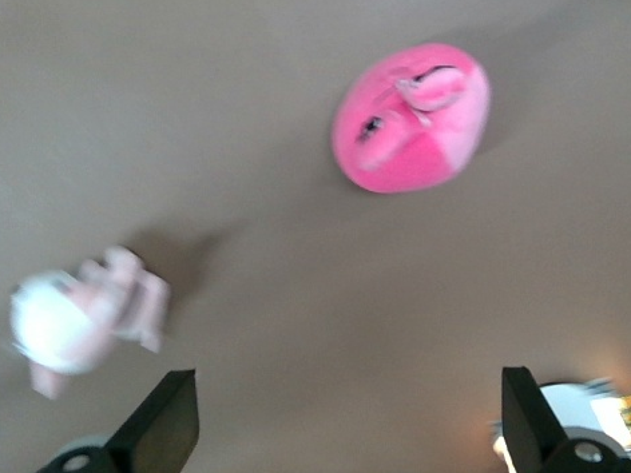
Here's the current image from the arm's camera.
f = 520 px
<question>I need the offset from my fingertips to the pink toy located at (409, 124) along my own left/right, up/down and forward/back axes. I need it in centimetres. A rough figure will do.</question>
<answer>4 centimetres to the right, 8 centimetres up, 42 centimetres forward</answer>
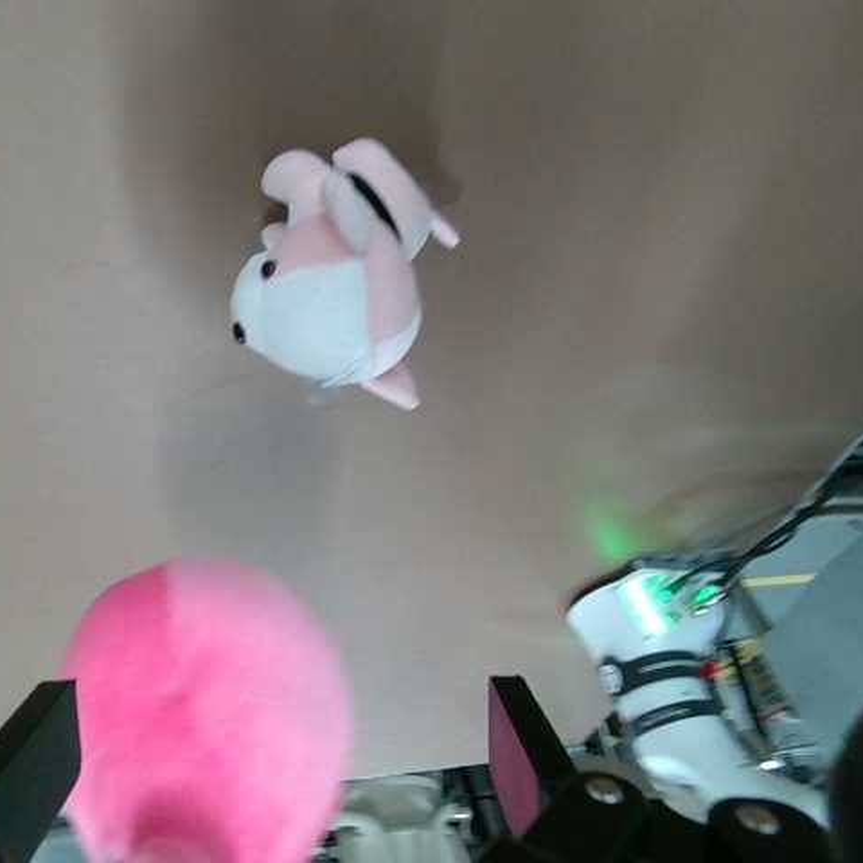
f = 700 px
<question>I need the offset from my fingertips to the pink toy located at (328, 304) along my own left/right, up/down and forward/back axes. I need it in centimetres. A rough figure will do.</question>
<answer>1 centimetre to the right, 11 centimetres up, 24 centimetres forward</answer>
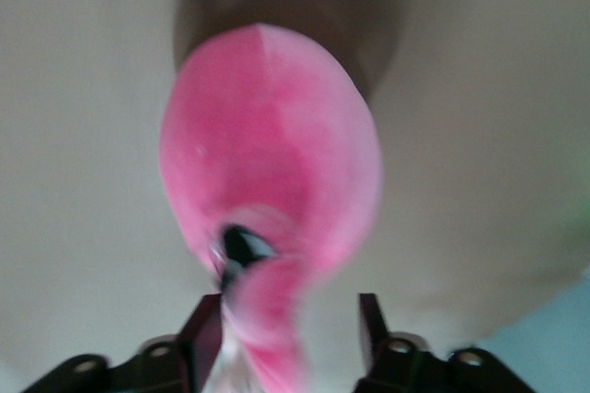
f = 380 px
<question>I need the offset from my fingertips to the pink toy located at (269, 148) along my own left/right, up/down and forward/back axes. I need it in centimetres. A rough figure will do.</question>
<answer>1 centimetre to the left, 7 centimetres up, 4 centimetres forward</answer>
